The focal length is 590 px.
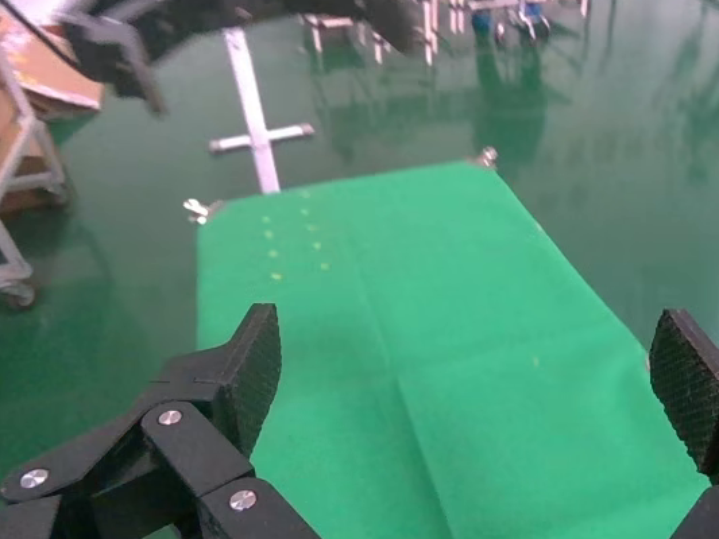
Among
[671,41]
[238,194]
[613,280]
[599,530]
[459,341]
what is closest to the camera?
[599,530]

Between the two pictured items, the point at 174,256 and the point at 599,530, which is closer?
the point at 599,530

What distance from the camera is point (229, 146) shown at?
2.63 meters

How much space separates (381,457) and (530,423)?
0.18 m

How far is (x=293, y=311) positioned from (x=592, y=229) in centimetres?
146.7

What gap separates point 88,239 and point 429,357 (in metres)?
1.81

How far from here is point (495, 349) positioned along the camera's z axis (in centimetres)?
76.7

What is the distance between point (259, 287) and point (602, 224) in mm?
1503

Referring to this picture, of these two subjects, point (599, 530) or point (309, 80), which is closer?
point (599, 530)

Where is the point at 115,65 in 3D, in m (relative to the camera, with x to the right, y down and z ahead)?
(-0.099, -0.083, 0.257)

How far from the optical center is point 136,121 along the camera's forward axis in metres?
2.99

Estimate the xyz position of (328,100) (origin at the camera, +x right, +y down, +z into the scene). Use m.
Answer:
(-0.152, -0.892, 3.185)

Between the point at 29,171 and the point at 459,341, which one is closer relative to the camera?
the point at 459,341

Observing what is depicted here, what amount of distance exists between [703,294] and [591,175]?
768 mm

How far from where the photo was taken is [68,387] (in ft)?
5.45

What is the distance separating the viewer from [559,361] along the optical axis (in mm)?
731

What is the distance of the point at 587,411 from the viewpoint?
66.6cm

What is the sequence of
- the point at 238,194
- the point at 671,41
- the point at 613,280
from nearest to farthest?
1. the point at 613,280
2. the point at 238,194
3. the point at 671,41

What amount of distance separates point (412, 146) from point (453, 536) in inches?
88.49

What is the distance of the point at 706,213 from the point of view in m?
1.97

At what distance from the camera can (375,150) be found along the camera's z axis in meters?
2.68

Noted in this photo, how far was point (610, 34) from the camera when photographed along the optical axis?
337.1cm

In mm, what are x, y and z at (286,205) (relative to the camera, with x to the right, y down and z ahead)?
(-133, -120, 1139)
